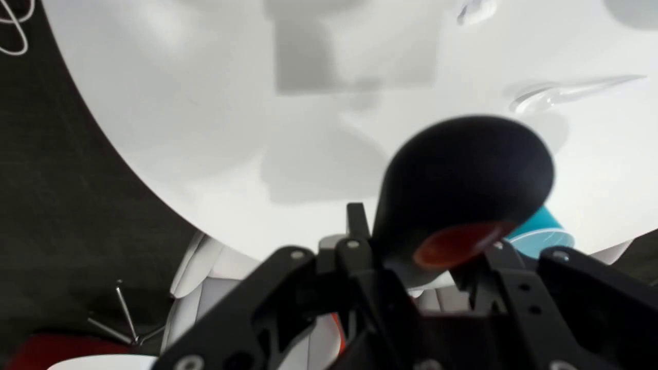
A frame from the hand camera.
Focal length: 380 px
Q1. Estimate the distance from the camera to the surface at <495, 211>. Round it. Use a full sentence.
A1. In camera coordinates, the surface at <495, 211> has a depth of 9 cm.

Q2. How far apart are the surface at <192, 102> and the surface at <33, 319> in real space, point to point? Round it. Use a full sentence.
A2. The 3D distance between the surface at <192, 102> and the surface at <33, 319> comes to 271 cm.

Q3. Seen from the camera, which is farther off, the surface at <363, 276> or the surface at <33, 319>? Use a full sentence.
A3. Of the surface at <363, 276> and the surface at <33, 319>, the one farther from the camera is the surface at <33, 319>.

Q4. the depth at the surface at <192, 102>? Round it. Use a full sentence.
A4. From the lens, the surface at <192, 102> is about 37 cm away.

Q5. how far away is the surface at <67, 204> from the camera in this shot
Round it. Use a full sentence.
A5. The distance from the camera to the surface at <67, 204> is 157 cm.

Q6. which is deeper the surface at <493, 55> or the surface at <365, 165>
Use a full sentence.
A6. Between the surface at <493, 55> and the surface at <365, 165>, the more distant from the lens is the surface at <365, 165>.

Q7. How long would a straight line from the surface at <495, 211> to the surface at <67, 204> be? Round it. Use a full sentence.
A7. The straight-line distance between the surface at <495, 211> and the surface at <67, 204> is 188 cm.

